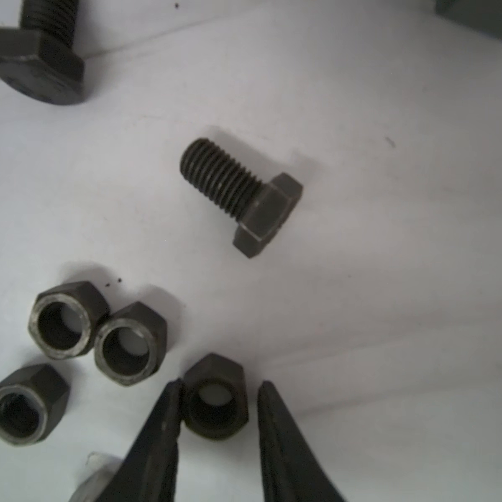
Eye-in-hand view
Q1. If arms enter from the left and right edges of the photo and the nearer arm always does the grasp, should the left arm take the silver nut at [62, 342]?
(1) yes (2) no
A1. (1) yes

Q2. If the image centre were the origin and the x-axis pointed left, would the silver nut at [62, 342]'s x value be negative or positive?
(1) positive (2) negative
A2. (1) positive

